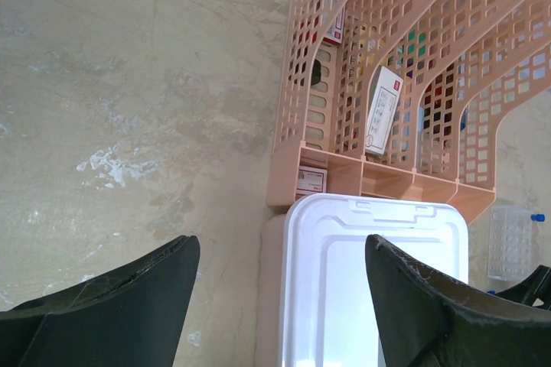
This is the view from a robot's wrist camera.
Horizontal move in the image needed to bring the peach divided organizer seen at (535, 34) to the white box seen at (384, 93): left.
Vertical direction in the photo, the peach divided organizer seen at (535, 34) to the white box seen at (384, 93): down.
